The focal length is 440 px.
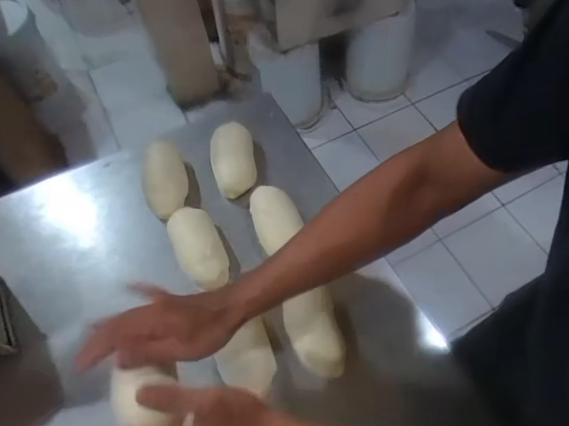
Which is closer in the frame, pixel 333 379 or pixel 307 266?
pixel 307 266

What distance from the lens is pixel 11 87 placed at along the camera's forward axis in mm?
1859

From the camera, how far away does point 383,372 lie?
1.896 feet

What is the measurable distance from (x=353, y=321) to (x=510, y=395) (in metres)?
0.229

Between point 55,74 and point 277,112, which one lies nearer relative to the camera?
point 277,112

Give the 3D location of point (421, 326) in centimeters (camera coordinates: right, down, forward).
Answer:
(19.8, 16.5, 62.4)

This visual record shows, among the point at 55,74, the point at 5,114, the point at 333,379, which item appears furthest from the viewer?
the point at 55,74

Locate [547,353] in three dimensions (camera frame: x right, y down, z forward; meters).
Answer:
(0.260, 0.140, 0.417)

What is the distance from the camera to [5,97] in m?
1.822

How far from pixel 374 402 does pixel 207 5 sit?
1808 mm

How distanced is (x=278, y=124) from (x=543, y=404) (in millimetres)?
620

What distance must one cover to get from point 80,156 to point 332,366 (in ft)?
6.306

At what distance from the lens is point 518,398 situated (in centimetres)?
50.8

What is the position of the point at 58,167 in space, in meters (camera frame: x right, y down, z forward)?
(-0.979, -0.197, 2.015)

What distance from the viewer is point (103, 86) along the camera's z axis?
1.823 meters

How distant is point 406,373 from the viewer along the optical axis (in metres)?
0.570

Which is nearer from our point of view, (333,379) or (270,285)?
(270,285)

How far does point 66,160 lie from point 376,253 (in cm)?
196.0

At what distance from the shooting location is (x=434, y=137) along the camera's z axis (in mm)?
424

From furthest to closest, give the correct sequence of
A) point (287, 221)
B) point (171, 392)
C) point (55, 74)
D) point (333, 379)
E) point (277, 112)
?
point (55, 74)
point (277, 112)
point (287, 221)
point (333, 379)
point (171, 392)

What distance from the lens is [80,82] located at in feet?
7.506

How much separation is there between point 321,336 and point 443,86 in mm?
1768

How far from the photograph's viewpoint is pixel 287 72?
5.851 feet
